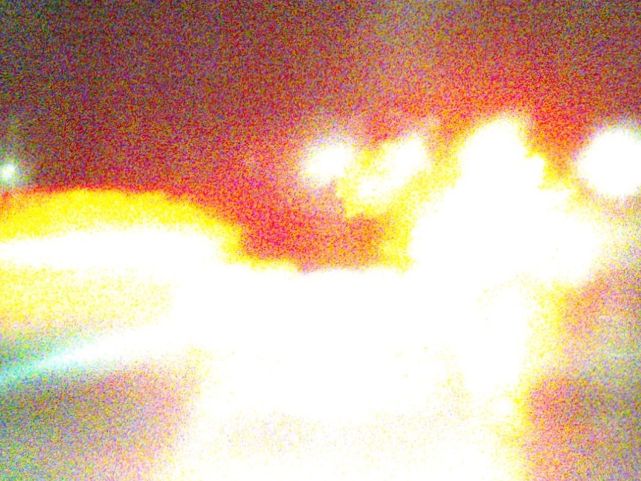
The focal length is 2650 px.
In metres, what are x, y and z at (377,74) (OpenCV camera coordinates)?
(0.53, -1.54, 24.93)

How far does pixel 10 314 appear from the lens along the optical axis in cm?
2504

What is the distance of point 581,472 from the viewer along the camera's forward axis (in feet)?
51.5

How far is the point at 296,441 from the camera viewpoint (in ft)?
50.0

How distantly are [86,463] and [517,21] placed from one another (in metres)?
10.3

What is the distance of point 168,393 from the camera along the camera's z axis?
15.3 metres

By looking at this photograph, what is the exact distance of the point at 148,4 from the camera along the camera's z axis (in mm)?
24900

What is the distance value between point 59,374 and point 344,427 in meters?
9.58

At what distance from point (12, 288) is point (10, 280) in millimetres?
97

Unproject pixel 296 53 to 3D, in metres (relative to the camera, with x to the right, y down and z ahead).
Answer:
(-0.22, -1.75, 24.99)

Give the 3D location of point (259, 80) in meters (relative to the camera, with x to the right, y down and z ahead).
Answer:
(-0.57, -1.50, 25.04)

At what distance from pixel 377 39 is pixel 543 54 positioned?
157 cm

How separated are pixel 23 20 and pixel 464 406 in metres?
10.9

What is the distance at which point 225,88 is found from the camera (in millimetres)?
24985

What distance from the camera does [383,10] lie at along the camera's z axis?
81.8 ft

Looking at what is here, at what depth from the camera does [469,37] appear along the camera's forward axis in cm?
2501

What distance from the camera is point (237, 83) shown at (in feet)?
82.0
